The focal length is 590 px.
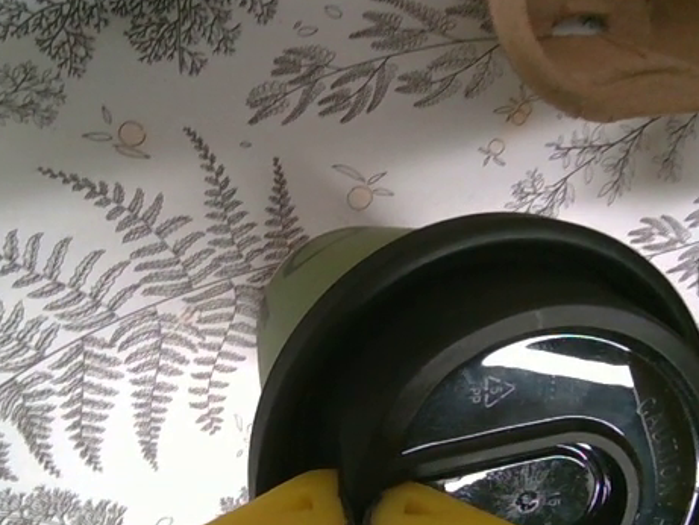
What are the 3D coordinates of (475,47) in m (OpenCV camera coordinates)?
(0.042, -0.072, 0.200)

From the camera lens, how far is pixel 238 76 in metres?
0.18

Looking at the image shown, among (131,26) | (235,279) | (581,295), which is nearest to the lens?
(581,295)

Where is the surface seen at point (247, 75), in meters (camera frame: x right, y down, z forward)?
(-0.031, -0.057, 0.183)

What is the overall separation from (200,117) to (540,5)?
0.387 ft

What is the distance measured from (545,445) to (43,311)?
0.501 ft

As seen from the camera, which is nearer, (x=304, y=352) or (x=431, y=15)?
(x=304, y=352)

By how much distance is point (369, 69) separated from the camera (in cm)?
19.2

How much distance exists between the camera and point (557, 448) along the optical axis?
93 mm

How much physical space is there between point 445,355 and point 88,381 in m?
0.14

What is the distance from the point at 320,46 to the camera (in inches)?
7.36

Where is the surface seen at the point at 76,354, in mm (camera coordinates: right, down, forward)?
(-86, 29, 184)

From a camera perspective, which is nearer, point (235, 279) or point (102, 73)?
point (102, 73)

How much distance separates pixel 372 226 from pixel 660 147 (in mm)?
123

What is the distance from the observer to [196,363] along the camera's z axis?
19.4 centimetres

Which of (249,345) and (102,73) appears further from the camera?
(249,345)

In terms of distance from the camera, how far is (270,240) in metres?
0.19

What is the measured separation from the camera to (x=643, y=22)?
0.21 metres

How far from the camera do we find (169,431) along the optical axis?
0.20m

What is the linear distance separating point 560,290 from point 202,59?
0.14 metres

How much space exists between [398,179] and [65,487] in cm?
15.0

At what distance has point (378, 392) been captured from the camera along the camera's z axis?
8.3 cm

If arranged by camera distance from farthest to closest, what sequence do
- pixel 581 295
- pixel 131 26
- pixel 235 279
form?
pixel 235 279
pixel 131 26
pixel 581 295
